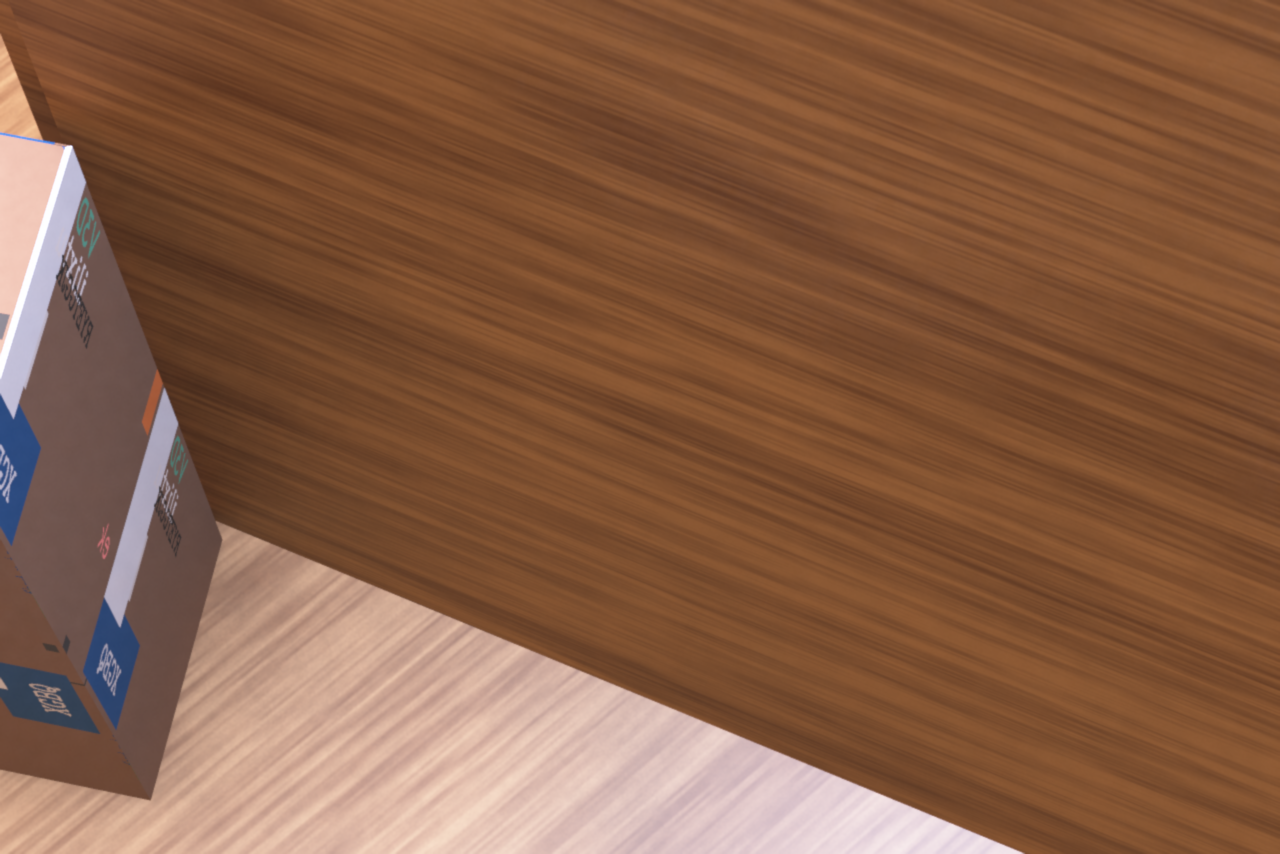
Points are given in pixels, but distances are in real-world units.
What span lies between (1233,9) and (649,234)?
14.6cm

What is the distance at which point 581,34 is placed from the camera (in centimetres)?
44.9

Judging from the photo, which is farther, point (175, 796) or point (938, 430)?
point (175, 796)

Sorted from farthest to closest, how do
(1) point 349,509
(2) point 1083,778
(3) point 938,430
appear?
(1) point 349,509
(2) point 1083,778
(3) point 938,430

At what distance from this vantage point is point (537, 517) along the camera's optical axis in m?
0.651

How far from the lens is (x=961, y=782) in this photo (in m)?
0.694

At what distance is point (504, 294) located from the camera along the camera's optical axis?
54.9 centimetres

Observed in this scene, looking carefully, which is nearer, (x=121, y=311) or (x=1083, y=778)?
(x=121, y=311)

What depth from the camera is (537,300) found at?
1.789ft

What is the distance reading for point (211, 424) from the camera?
0.687 meters

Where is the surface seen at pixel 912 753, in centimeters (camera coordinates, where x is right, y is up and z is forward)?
(5.9, -7.1, 69.0)

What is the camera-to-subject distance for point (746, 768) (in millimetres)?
731

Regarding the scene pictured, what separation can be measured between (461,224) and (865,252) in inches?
3.32

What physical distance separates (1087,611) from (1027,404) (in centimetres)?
8.1

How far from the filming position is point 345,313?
59.0cm

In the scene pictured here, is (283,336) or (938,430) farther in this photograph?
(283,336)

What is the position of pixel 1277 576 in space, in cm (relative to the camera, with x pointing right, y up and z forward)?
(10.5, -2.5, 51.9)

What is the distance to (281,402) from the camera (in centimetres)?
65.3

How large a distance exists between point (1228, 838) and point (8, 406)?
26.7 centimetres

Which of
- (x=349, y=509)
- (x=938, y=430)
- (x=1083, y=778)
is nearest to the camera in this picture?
(x=938, y=430)

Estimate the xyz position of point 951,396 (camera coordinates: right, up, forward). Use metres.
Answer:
(0.050, 0.005, 0.509)

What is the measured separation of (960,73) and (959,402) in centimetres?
10.5

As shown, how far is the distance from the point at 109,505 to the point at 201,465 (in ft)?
0.269
